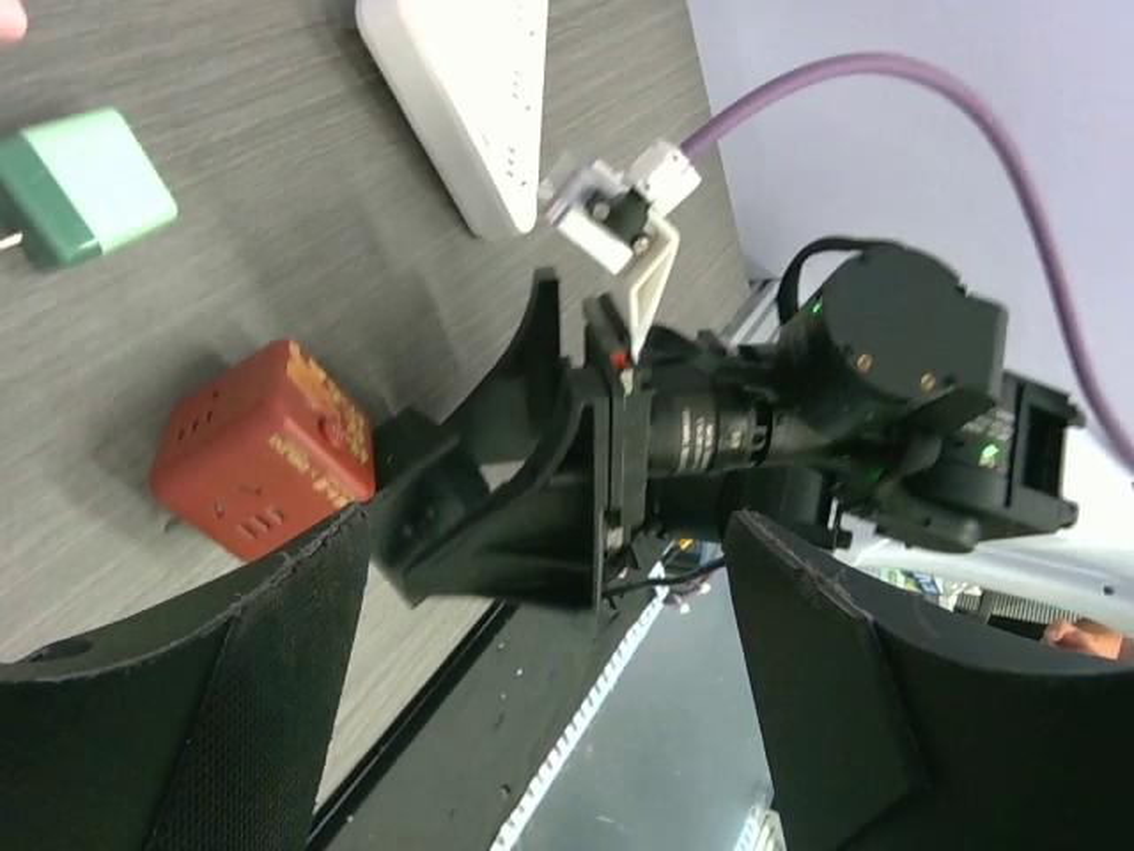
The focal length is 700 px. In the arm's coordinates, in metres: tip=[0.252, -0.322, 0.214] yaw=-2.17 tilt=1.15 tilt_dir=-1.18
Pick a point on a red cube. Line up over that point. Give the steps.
Red cube: pixel (257, 452)
Going straight down, the gripper lands at: (236, 479)
Error right in the image: about 0.002 m
Error up in the image: about 0.009 m
Image right, in the arm's axes = (cos(yaw), sin(yaw)) = (cos(-2.17), sin(-2.17)) = (-0.564, -0.826)
Image up, in the arm's axes = (-sin(yaw), cos(yaw)) = (0.826, -0.564)
Move = error right * image right + error up * image up = 0.002 * (-0.564, -0.826) + 0.009 * (0.826, -0.564) = (0.006, -0.007) m
New position = tip + move = (0.252, -0.322) + (0.006, -0.007) = (0.258, -0.329) m
Distance to move = sqrt(0.006^2 + (-0.007)^2) = 0.009 m
Lined up before the move (within 0.02 m)? 0.009 < 0.02, so yes
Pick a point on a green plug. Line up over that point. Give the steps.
Green plug: pixel (80, 178)
Going straight down, the gripper lands at: (236, 479)
Error right in the image: about -0.040 m
Error up in the image: about 0.099 m
Image right, in the arm's axes = (cos(yaw), sin(yaw)) = (cos(-2.17), sin(-2.17)) = (-0.564, -0.826)
Image up, in the arm's axes = (-sin(yaw), cos(yaw)) = (0.826, -0.564)
Move = error right * image right + error up * image up = -0.040 * (-0.564, -0.826) + 0.099 * (0.826, -0.564) = (0.104, -0.023) m
New position = tip + move = (0.252, -0.322) + (0.104, -0.023) = (0.356, -0.345) m
Distance to move = sqrt(0.104^2 + (-0.023)^2) = 0.107 m
Lined up before the move (within 0.02 m)? 0.107 >= 0.02, so no
